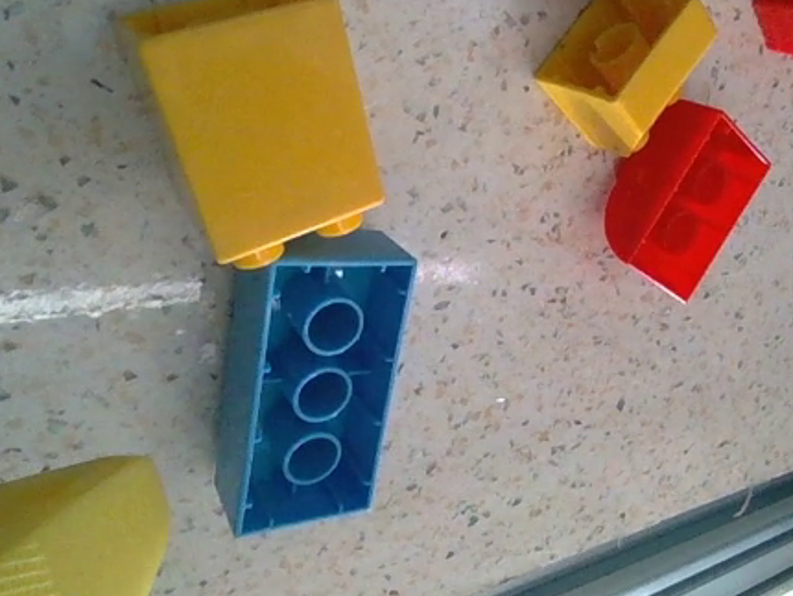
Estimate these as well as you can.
To push the yellow lego at (251, 72) toward the small red lego at (681, 192), should I put my hand on the right or left side of the yellow lego at (251, 72), as seen from the camera?
Answer: left
To tow the yellow lego at (251, 72) over to the small red lego at (681, 192), which way should the robot drag it, left or right?
Answer: right
If a second camera were placed far out along the first camera's view direction, facing back at it, which object would it see as more distant, the small red lego at (681, 192) or the yellow lego at (251, 72)?
Answer: the yellow lego
To extend this photo's scene beyond the gripper, continuing away from the blue lego at (316, 329), should I add canvas on the left or right edge?
Answer: right
Would a rule saying the gripper must be to the right of the blue lego at (316, 329), in the camera's view, be satisfied?
Answer: yes
